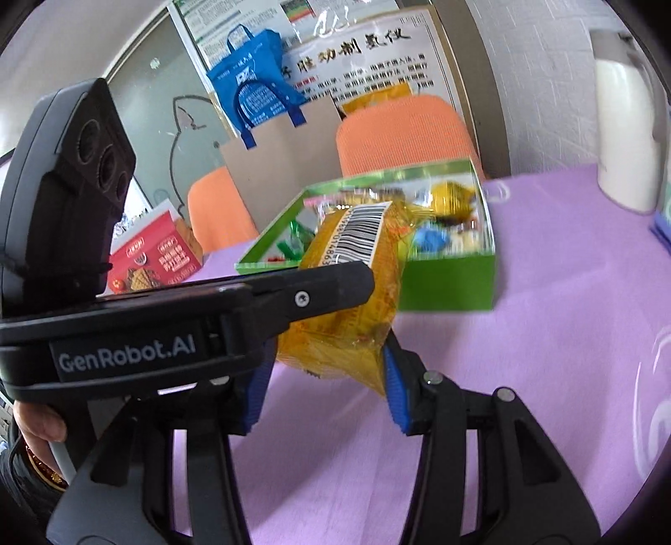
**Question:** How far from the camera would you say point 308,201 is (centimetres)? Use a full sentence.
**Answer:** In camera coordinates, point 308,201 has a depth of 41.5 cm.

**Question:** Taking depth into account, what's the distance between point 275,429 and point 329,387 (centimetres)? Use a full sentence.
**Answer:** The actual distance between point 275,429 and point 329,387 is close to 6.1 cm.

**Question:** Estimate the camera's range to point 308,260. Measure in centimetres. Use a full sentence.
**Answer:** Point 308,260 has a depth from the camera of 12.9 cm.

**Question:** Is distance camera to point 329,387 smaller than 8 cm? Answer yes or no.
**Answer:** no

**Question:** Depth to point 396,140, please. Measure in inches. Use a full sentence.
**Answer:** The distance between the lens and point 396,140 is 22.9 in.

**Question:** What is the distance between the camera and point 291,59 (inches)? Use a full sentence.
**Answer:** The depth of point 291,59 is 29.3 in.

